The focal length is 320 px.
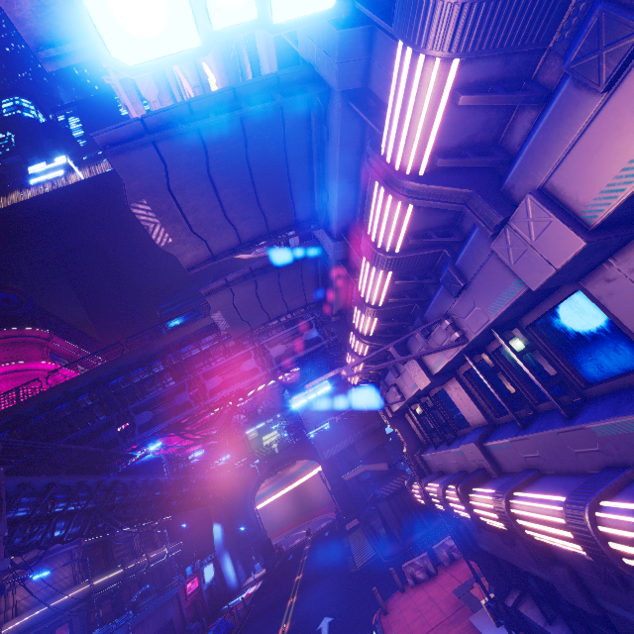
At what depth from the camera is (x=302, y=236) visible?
13273 millimetres

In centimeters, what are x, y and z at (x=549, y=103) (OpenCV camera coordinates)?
(213, -196, 291)

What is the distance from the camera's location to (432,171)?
3826 millimetres

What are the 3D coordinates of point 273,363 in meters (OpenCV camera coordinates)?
(-3.09, 3.31, 22.75)

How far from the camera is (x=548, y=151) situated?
9.89ft

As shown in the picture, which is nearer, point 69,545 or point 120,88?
point 120,88

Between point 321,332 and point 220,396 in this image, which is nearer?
point 220,396

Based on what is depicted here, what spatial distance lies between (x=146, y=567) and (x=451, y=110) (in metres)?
51.0

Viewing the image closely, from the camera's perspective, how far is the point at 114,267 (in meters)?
71.7

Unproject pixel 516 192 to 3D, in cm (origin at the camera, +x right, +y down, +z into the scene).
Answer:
(220, -137, 349)

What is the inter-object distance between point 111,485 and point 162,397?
5.76 metres

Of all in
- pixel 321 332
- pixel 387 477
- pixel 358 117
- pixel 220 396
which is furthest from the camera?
pixel 387 477

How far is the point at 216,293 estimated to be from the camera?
995 centimetres

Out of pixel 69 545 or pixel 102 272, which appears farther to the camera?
pixel 102 272

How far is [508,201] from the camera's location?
3.59m

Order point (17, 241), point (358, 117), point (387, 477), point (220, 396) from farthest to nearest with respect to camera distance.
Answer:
point (17, 241) > point (387, 477) > point (220, 396) > point (358, 117)

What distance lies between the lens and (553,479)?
489 centimetres

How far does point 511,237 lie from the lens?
3.66m

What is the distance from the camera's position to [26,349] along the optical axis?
122 feet

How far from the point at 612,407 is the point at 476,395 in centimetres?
337

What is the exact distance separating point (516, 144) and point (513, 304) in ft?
6.54

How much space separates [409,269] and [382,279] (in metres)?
0.51

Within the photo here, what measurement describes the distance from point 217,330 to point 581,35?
23269 mm
